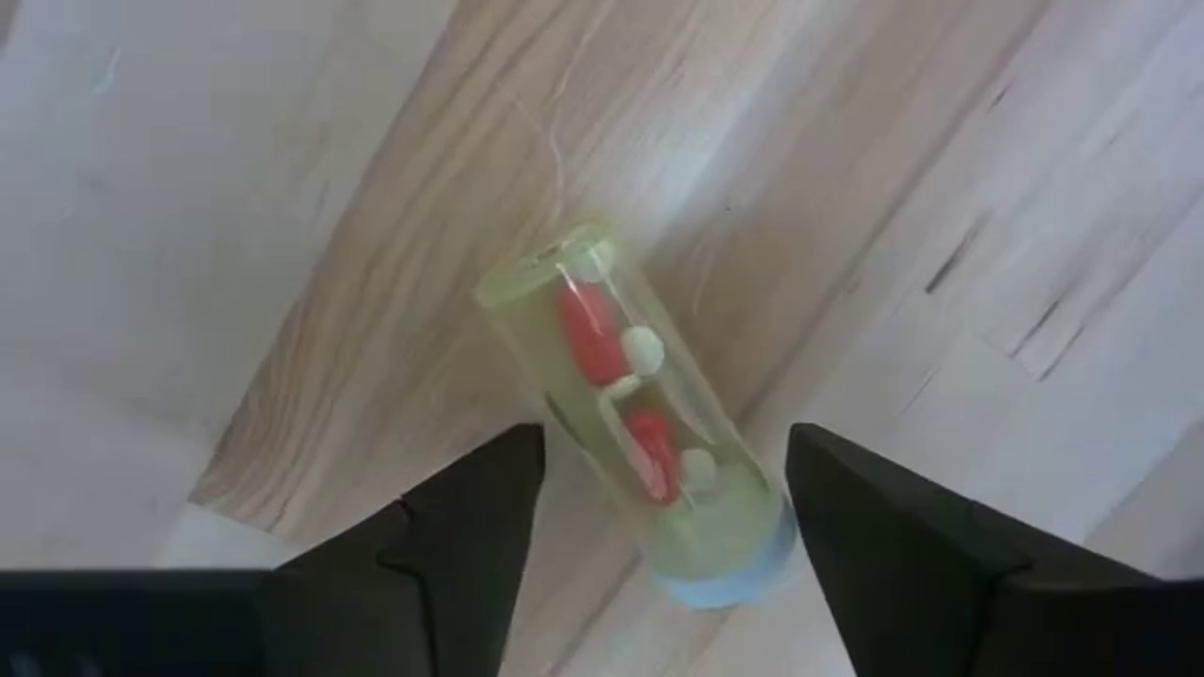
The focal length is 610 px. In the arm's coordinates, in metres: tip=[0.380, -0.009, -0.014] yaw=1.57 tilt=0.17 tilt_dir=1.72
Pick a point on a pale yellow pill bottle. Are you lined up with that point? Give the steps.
Pale yellow pill bottle: at (631, 433)
Spot straight below the gripper: (662, 445)
Offset right in the picture ≈ -0.007 m
Offset up in the picture ≈ 0.008 m
Picture right, in the arm's axes = (cos(yaw), sin(yaw)) = (cos(1.57), sin(1.57)) = (0.001, 1.000)
Picture up, in the arm's axes = (-sin(yaw), cos(yaw)) = (-1.000, 0.001)
Move = offset right × picture right + offset up × picture up = -0.007 × (0.001, 1.000) + 0.008 × (-1.000, 0.001) = (-0.008, -0.007) m
New position = tip + move = (0.380, -0.009) + (-0.008, -0.007) = (0.372, -0.016) m
Length of the move = √((-0.008)² + (-0.007)²) = 0.011 m
Lined up (within 0.02 m)? 0.011 < 0.02, so yes
